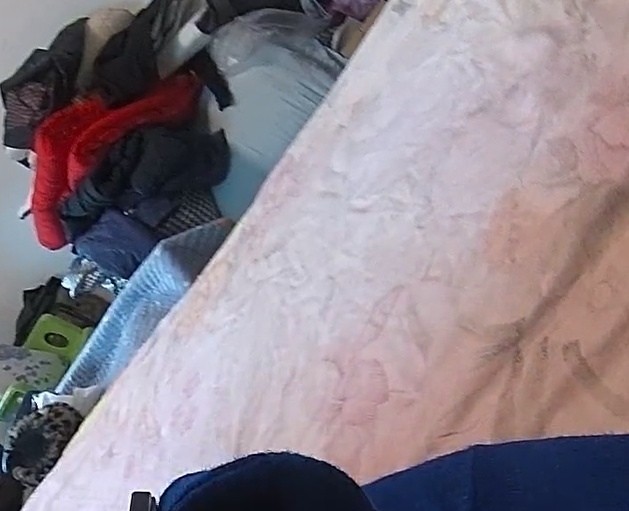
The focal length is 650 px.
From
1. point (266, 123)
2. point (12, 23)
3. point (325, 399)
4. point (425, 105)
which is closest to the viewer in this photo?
point (325, 399)

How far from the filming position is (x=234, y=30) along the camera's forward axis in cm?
178.1

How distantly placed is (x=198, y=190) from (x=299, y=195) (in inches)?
50.04

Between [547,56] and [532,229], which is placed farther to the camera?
[547,56]

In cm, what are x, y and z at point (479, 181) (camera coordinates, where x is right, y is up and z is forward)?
(8.1, 3.7, 31.1)

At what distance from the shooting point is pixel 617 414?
0.571ft

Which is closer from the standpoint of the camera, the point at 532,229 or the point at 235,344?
the point at 532,229

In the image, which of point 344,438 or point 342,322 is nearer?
point 344,438

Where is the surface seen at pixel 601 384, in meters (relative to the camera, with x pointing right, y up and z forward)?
(0.091, -0.036, 0.186)

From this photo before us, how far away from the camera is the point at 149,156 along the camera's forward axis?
1694mm

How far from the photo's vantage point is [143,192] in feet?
5.53

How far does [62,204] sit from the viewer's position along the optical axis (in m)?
1.81

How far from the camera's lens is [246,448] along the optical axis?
14.78 inches

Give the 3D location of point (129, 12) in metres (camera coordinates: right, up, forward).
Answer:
(-0.578, 0.833, 2.030)

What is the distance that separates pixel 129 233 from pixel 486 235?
5.016 feet

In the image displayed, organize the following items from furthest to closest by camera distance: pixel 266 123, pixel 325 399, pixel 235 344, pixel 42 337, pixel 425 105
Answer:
pixel 42 337, pixel 266 123, pixel 235 344, pixel 425 105, pixel 325 399

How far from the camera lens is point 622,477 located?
158 millimetres

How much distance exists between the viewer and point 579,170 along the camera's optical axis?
246mm

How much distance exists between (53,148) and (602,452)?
1747 mm

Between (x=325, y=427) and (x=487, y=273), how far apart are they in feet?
0.37

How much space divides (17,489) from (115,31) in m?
1.55

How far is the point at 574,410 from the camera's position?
7.48 inches

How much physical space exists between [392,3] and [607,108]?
35.8 cm
